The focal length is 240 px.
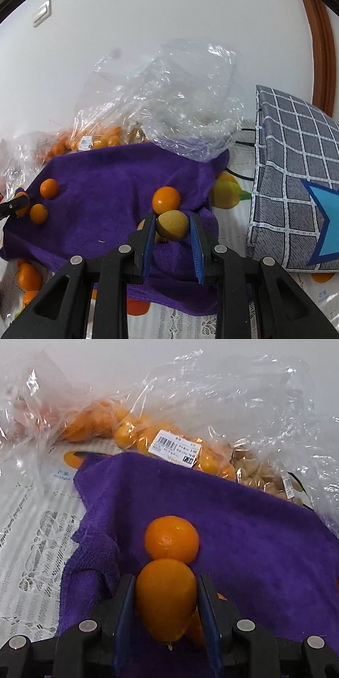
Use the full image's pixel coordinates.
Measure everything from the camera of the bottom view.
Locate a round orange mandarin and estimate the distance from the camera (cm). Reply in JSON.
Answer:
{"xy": [172, 539], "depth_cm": 16.2}

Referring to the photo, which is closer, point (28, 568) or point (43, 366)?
point (28, 568)

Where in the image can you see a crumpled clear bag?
[266,480]

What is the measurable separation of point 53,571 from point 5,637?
5.8 cm

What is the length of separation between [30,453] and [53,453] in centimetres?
4.1

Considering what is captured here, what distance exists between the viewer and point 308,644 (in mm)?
62

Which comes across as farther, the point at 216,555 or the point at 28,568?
the point at 216,555

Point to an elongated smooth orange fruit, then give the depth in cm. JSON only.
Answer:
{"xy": [166, 598], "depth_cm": 10.0}

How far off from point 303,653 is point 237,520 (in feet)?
0.653

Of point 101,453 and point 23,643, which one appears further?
point 101,453

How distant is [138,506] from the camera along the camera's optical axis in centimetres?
20.4

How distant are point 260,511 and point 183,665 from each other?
19.4 cm

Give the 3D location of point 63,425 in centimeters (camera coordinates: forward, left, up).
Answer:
(22.7, 11.4, 9.0)

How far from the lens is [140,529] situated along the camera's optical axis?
0.631 ft

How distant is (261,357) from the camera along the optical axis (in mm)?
234

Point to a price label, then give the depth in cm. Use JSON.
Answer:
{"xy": [176, 448], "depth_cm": 28.8}

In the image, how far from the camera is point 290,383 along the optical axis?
340mm

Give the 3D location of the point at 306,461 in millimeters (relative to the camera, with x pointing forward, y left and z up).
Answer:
(303, -202, 72)

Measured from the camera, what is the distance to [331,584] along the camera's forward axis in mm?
225

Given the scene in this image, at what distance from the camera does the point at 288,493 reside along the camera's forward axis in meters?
0.303

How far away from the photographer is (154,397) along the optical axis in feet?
0.961

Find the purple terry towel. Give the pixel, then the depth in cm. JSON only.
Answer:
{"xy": [266, 546], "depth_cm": 24.1}
